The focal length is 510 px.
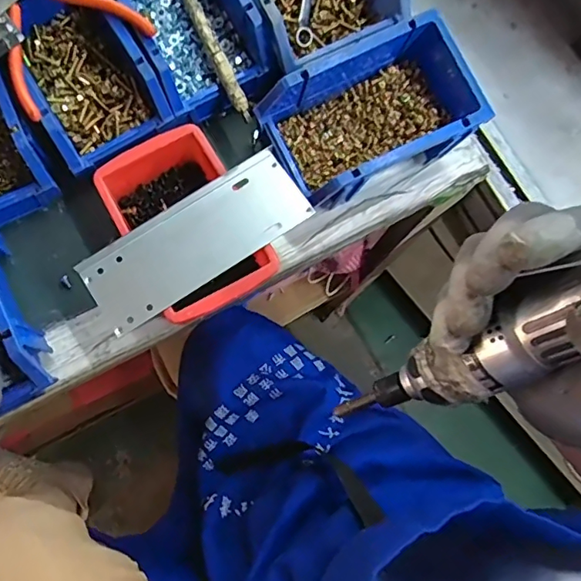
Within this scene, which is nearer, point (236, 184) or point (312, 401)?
point (236, 184)

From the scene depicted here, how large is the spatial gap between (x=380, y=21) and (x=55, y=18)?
0.973 feet

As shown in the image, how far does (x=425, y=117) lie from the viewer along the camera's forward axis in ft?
1.511

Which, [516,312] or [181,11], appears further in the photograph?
[181,11]

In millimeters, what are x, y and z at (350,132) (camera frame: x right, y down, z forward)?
(50, -139, 465)

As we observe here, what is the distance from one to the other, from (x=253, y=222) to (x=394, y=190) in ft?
0.473

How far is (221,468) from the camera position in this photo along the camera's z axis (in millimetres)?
579

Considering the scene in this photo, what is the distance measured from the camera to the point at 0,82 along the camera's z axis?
0.392 m

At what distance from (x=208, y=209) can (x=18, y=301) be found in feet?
0.613

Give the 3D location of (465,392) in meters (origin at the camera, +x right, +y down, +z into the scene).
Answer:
(0.089, 0.054, 0.283)

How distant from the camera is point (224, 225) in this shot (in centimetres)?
40.8

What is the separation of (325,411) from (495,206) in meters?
0.266

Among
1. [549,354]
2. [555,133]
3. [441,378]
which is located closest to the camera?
[549,354]

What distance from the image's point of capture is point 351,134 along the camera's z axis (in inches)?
18.28

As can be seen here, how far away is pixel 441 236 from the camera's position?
2.843ft

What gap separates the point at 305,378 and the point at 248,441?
3.75 inches

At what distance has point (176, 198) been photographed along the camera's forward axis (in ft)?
1.442

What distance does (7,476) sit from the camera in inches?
26.90

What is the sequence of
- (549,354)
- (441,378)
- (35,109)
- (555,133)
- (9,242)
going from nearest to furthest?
(549,354)
(441,378)
(35,109)
(9,242)
(555,133)

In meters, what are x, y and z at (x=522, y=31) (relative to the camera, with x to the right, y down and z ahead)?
(0.231, -0.263, 0.566)

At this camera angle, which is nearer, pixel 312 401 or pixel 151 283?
pixel 151 283

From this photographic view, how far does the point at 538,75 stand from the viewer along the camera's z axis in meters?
0.555

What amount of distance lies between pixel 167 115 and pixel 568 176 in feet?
1.249
